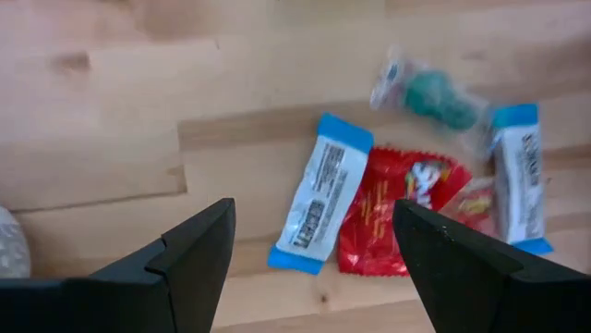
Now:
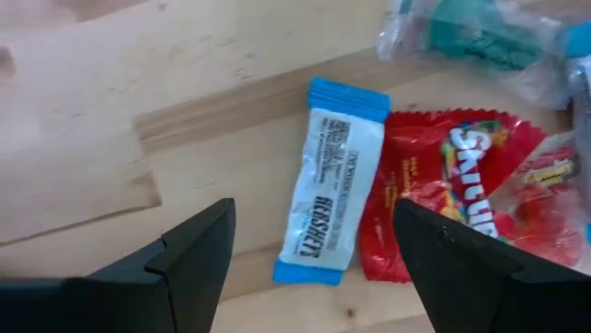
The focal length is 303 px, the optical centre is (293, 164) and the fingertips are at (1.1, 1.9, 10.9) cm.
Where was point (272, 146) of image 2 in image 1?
[283, 159]
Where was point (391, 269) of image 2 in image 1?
[360, 265]
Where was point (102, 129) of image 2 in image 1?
[150, 127]
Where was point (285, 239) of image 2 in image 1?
[283, 231]
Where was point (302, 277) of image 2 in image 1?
[291, 264]
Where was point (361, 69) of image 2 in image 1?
[356, 112]
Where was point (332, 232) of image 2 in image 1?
[321, 229]
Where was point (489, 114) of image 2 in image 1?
[440, 157]
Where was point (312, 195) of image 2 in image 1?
[309, 200]
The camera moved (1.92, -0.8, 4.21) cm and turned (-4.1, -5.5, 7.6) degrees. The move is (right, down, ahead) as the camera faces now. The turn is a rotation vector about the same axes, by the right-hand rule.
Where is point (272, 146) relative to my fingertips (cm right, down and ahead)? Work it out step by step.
Same point in image 1: (283, 159)
Lens distortion: small
With the camera's turn undone = (283, 159) rotated by (4.1, 5.5, -7.6) degrees = (310, 137)
Parallax in x = 310 - 272 = 38 px
Pixels from centre = 310 - 293 = 17 px
Depth = (focal length * move right - pixels from centre * move ahead) / parallax = (303 * 1.92 - 17 * 4.21) / 38 = (581.76 - 71.57) / 38 = 510.19 / 38 = 13.4 cm
Right of the camera = (x - centre x) * depth / focal length = (272 - 293) * 13.4 / 303 = -0.9 cm
Down from the camera = (y - centre y) * depth / focal length = (146 - 164) * 13.4 / 303 = -0.8 cm
Offset = (right, down, depth) - fingertips = (-0.9, -0.8, 13.4) - (1.1, 1.9, 10.9) = (-2.0, -2.7, 2.5) cm
Between the fingers? no
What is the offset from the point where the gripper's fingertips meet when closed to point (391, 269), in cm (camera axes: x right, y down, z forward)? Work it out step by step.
Same point in image 1: (360, 265)
Lens distortion: small
With the camera's turn undone = (360, 265) rotated by (4.1, 5.5, -7.6) degrees = (401, 232)
Parallax in y = 232 - 269 = -37 px
Pixels from centre = 232 - 164 = 68 px
Depth = (focal length * move down - pixels from centre * move ahead) / parallax = (303 * (-0.8) - 68 * 4.21) / (-37) = (-242.4 - 286.28) / (-37) = -528.68 / (-37) = 14.3 cm
Right of the camera = (x - centre x) * depth / focal length = (391 - 293) * 14.3 / 303 = 4.6 cm
Down from the camera = (y - centre y) * depth / focal length = (269 - 164) * 14.3 / 303 = 5.0 cm
Offset = (right, down, depth) - fingertips = (4.6, 5.0, 14.3) - (1.1, 1.9, 10.9) = (3.5, 3.1, 3.4) cm
Between the fingers? no
